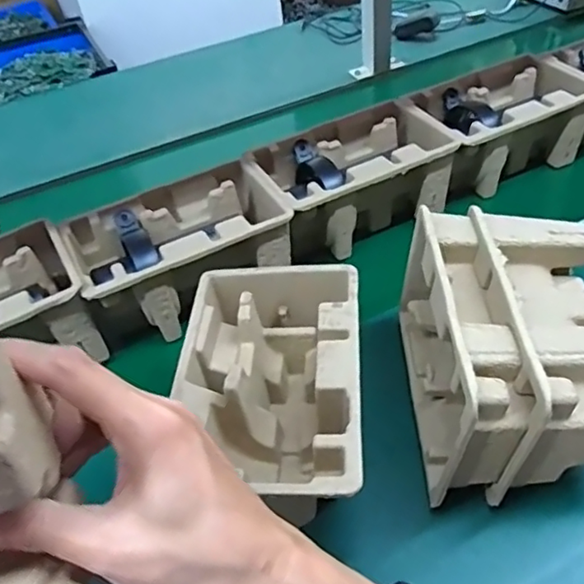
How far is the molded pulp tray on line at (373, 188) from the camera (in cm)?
71.4
